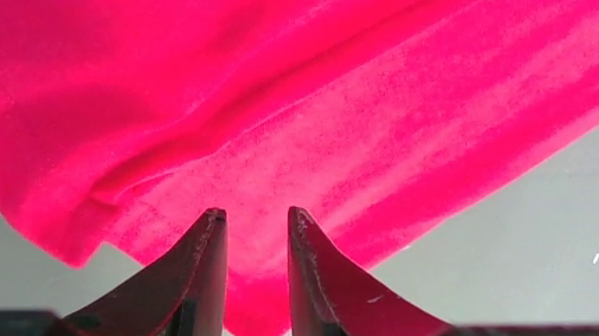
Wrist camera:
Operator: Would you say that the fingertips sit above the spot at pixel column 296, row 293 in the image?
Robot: yes
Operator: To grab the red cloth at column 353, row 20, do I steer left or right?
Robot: right
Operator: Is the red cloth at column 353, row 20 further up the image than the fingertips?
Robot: yes
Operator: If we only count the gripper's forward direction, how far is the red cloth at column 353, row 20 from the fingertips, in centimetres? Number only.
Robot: 7.4
